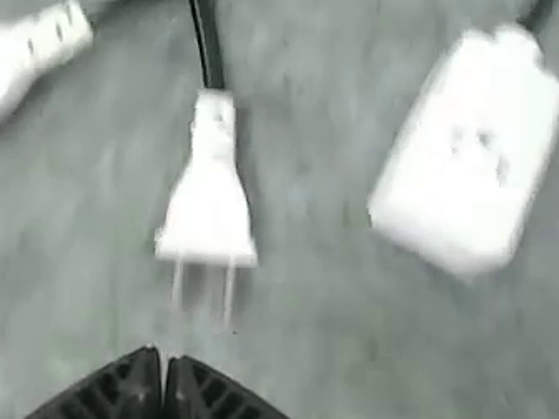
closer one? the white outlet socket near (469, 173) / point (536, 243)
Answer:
The white outlet socket near (469, 173)
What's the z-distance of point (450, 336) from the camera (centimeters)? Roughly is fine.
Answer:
20 cm
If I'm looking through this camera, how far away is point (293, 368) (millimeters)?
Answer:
188 mm
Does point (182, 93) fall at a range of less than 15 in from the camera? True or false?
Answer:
True
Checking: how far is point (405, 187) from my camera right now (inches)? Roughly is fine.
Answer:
7 in
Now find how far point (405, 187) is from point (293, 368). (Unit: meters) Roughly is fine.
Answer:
0.05 m
